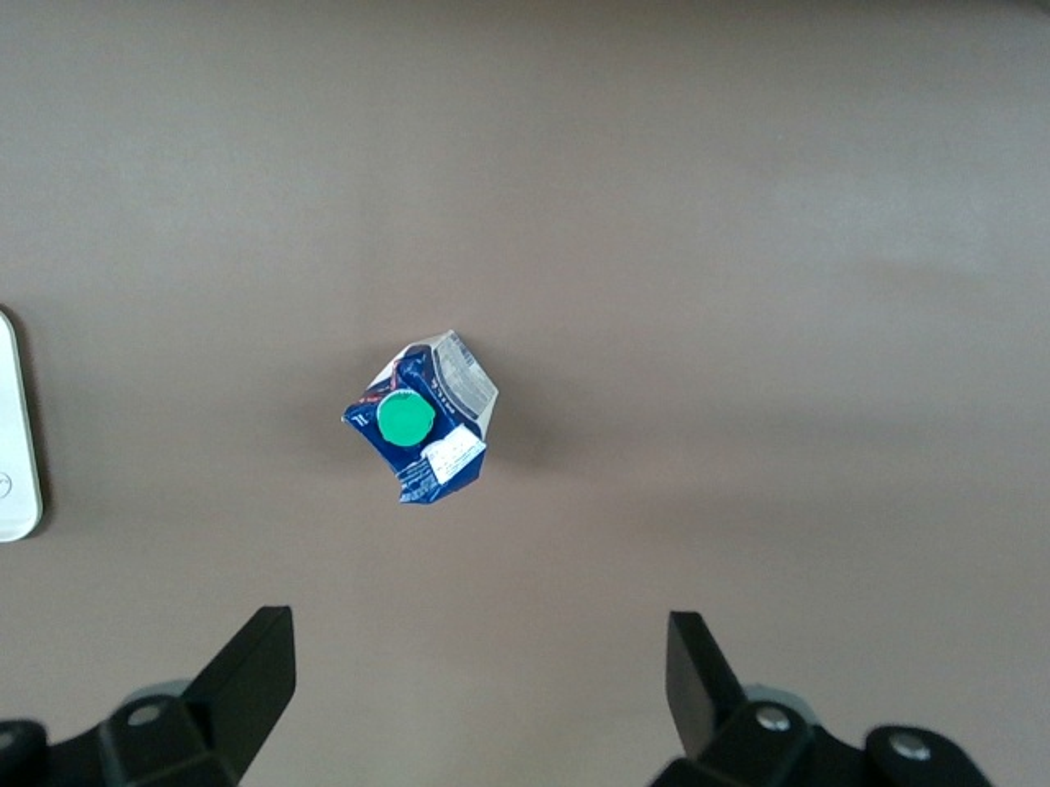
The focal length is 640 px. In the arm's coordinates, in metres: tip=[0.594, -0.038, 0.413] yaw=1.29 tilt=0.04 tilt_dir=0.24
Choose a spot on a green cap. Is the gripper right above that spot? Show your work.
Green cap: pixel (406, 413)
Spot straight below the gripper: (502, 393)
Gap right in the image ≈ -0.054 m
Gap up in the image ≈ 0.018 m (measured in the arm's xy plane; from this camera angle, the point appears below the landing spot)
Image right, in the arm's axes = (cos(yaw), sin(yaw)) = (cos(1.29), sin(1.29)) = (0.277, 0.961)
Image up, in the arm's axes = (-sin(yaw), cos(yaw)) = (-0.961, 0.277)
Move = gap right * image right + gap up * image up = -0.054 * (0.277, 0.961) + 0.018 * (-0.961, 0.277) = (-0.032, -0.047) m
Goal = tip + move = (0.594, -0.038) + (-0.032, -0.047) = (0.562, -0.085) m
Length of the move = sqrt((-0.032)^2 + (-0.047)^2) = 0.057 m
Lined up (within 0.02 m)? 0.057 >= 0.02, so no
